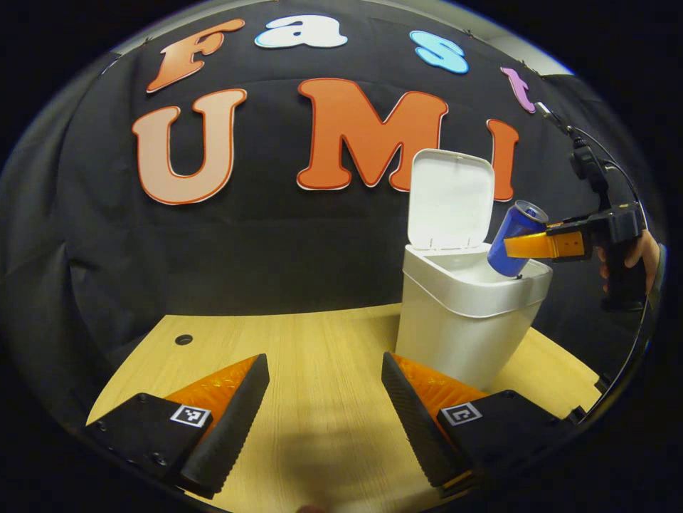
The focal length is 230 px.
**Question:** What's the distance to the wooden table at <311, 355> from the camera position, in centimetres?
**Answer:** 46.8 centimetres

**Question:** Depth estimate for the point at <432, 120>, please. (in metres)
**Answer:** 0.441 metres

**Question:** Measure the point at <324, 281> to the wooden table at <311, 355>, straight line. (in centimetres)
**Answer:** 21.5 centimetres

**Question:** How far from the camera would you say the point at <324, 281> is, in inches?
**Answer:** 22.7 inches

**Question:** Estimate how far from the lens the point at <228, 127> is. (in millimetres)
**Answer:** 351 millimetres

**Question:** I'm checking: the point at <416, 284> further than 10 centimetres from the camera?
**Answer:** yes

